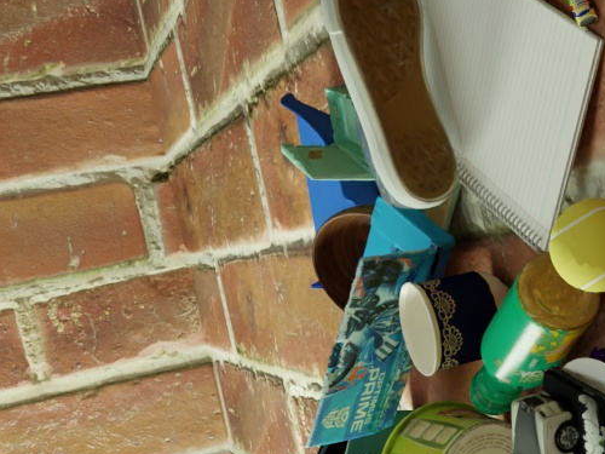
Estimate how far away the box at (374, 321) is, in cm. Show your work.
Edges: (417, 210), (344, 441)
Physical size: about 23.7 cm
Size in the image = sqrt((417 - 344)^2 + (441 - 210)^2) = 242 px
Focal length: about 1110 px
Distance = focal length * physical size / size in the image = 1110 * 23.7 / 242 = 108.7 cm
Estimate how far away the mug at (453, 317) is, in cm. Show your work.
Edges: (399, 294), (506, 294)
Physical size: about 9.9 cm
Size in the image = 506 - 399 = 107 px
Distance = focal length * physical size / size in the image = 1110 * 9.9 / 107 = 102.7 cm
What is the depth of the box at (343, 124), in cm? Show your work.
Edges: (281, 146), (364, 145)
Physical size: about 8.5 cm
Size in the image = sqrt((364 - 281)^2 + (146 - 145)^2) = 83 px
Distance = focal length * physical size / size in the image = 1110 * 8.5 / 83 = 113.7 cm
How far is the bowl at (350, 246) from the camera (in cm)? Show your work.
Edges: (316, 274), (448, 233)
Physical size: about 14.5 cm
Size in the image = sqrt((448 - 316)^2 + (274 - 233)^2) = 138 px
Distance = focal length * physical size / size in the image = 1110 * 14.5 / 138 = 116.6 cm
